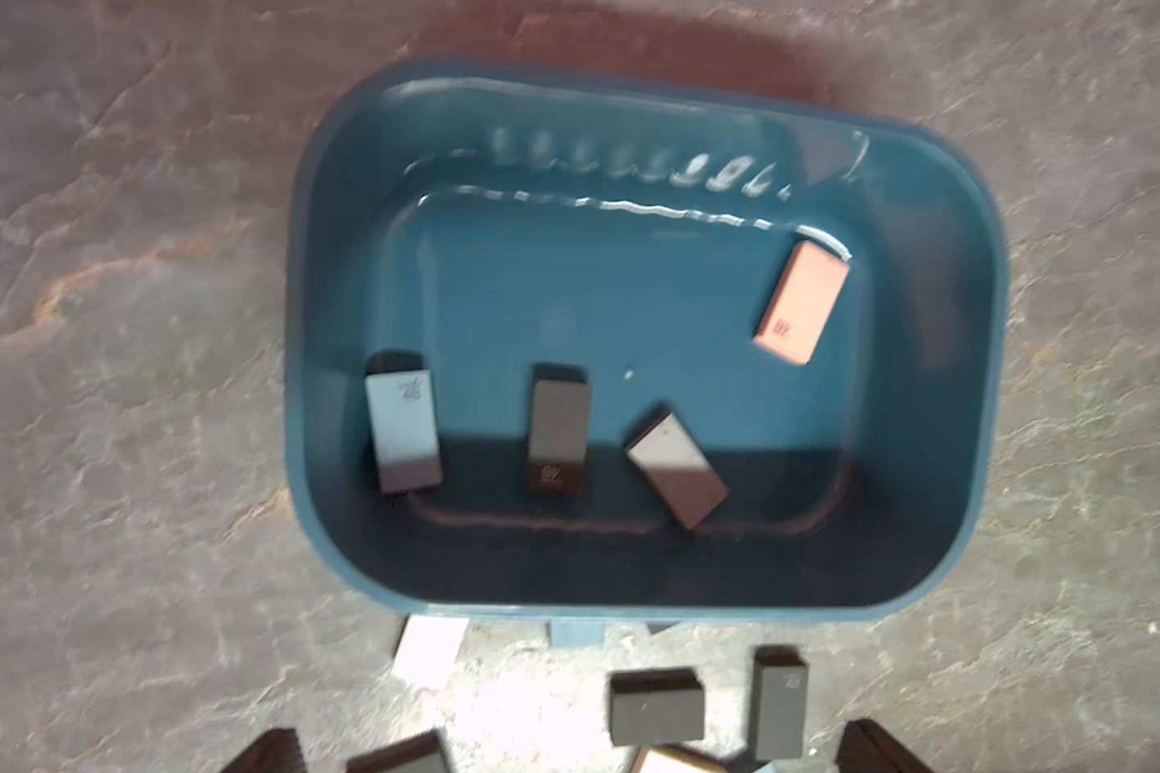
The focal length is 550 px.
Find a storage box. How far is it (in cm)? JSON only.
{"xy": [302, 311], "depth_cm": 16.6}
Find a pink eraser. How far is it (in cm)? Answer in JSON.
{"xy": [800, 302], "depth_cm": 24.2}
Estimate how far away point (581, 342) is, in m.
0.240
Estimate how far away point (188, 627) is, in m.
0.233
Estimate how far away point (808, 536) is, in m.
0.255
